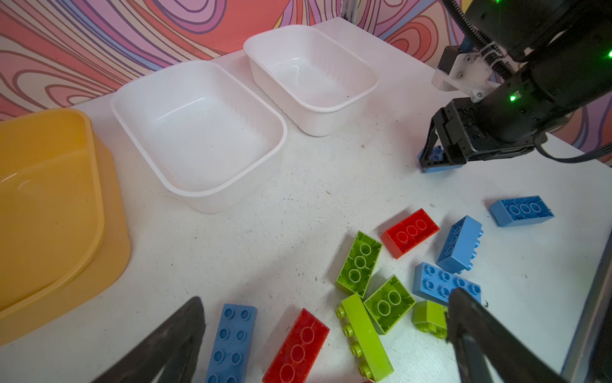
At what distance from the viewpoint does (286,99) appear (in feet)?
1.135

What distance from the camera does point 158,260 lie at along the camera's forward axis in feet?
0.829

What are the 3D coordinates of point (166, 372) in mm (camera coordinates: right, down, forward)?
(-52, 64, 79)

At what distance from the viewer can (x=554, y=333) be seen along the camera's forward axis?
0.234 meters

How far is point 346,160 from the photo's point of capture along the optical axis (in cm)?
34.8

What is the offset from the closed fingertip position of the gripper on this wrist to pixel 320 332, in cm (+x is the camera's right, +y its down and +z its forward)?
(1.3, 8.0, 11.3)

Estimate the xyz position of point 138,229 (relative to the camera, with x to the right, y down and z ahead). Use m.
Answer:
(-0.214, 0.049, 0.271)

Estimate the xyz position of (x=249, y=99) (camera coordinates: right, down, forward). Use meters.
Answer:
(-0.090, -0.127, 0.330)

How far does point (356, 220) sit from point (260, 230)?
129 mm

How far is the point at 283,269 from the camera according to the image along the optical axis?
0.255 metres

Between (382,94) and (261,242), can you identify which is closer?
(261,242)

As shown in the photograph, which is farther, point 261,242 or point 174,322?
point 261,242

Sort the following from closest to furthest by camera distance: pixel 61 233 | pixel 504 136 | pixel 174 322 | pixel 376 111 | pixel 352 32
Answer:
1. pixel 174 322
2. pixel 504 136
3. pixel 61 233
4. pixel 376 111
5. pixel 352 32

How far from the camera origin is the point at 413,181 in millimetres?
332

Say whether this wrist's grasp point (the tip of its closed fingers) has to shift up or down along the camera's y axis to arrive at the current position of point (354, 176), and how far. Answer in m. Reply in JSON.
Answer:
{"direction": "up", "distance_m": 0.067}

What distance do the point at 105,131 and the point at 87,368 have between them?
0.316 m

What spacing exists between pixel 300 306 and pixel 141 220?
0.227 m

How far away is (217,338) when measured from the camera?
0.661ft

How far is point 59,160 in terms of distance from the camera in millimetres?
311

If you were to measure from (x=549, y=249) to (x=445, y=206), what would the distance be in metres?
0.136

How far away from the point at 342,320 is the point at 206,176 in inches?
9.85

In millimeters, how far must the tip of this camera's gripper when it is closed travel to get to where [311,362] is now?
138

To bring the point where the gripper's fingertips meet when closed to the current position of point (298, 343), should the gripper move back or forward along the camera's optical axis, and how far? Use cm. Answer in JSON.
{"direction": "forward", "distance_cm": 10.9}

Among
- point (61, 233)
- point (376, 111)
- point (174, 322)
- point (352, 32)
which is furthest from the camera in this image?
point (352, 32)

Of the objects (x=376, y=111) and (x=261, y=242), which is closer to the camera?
(x=261, y=242)

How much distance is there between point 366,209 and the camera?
0.995ft

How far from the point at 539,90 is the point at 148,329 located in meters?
0.425
